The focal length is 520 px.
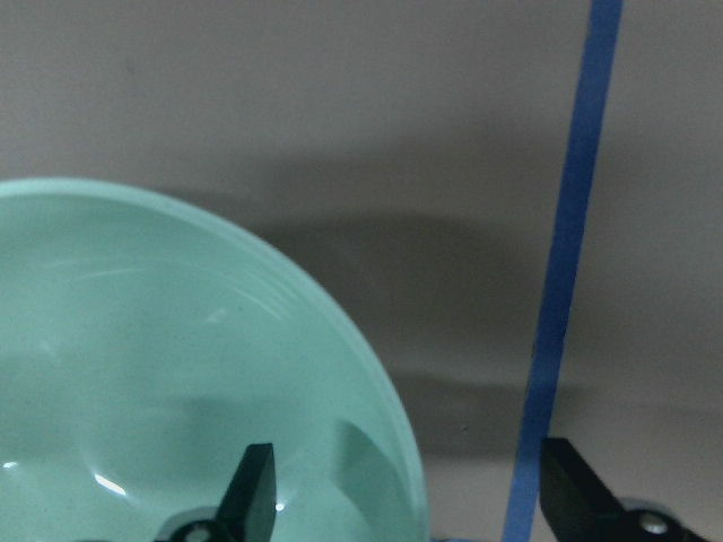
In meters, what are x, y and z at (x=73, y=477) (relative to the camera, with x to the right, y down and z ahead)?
(-0.096, 0.067, 0.172)

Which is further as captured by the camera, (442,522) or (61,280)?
(442,522)

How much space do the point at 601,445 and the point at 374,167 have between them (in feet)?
0.39

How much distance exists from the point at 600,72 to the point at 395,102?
0.208 ft

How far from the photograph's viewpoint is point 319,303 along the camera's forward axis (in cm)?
17.2

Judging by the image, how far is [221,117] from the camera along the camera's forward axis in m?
0.17

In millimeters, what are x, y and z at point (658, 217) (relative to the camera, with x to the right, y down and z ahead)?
(93, -18, 166)

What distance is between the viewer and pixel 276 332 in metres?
0.17

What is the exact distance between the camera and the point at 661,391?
0.566ft

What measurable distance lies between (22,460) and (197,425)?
5.6 cm

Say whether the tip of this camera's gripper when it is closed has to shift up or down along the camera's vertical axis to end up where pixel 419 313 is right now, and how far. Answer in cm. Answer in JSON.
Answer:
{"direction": "up", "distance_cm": 4.4}

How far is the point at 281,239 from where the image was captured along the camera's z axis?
170 mm

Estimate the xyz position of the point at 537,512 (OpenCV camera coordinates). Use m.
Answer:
(0.059, 0.082, 0.179)

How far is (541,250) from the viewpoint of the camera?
0.551 ft

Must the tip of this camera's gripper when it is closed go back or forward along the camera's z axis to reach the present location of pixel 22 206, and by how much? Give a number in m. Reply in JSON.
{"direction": "back", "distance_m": 0.033}

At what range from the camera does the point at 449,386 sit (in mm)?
175

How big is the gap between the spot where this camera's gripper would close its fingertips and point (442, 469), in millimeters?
25

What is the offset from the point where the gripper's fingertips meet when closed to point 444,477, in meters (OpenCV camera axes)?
(0.015, 0.012, 0.018)

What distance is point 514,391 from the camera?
17.4cm

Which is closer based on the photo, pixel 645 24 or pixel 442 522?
pixel 645 24

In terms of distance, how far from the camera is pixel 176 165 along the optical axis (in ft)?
0.55

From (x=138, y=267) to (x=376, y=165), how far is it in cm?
8.0

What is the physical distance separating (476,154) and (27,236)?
13.0 centimetres

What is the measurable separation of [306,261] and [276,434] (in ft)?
0.19
